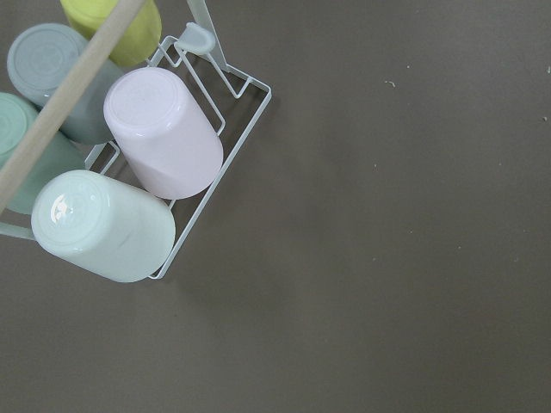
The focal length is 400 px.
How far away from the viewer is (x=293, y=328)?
1.236 feet

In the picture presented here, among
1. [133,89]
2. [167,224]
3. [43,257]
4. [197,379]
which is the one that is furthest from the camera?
[43,257]

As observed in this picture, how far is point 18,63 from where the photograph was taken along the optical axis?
264 mm

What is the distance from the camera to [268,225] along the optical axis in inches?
15.51

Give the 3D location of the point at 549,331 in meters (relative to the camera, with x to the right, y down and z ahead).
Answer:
(0.252, 0.113, 0.367)

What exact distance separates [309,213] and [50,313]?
0.887ft

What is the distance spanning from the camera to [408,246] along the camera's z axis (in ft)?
1.263

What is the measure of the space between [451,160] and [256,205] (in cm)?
19.9

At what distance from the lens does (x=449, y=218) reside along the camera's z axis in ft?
1.273

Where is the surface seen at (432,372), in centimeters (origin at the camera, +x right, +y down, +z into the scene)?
(14.3, 14.9, 36.5)

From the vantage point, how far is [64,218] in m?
0.244

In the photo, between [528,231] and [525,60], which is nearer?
[528,231]

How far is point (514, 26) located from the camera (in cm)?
41.9

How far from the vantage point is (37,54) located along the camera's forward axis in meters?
0.265

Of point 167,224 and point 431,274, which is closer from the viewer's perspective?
point 167,224

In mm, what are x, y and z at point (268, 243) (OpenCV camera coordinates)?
(-8, 33, 391)

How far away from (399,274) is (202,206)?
0.202 meters

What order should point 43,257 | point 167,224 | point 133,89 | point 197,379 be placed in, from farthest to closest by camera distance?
point 43,257, point 197,379, point 167,224, point 133,89

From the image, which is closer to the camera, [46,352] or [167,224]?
[167,224]

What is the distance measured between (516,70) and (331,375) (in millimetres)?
358

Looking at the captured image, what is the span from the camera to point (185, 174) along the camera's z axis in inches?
11.63

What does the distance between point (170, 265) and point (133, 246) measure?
0.122 m

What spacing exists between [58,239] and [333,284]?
240 millimetres
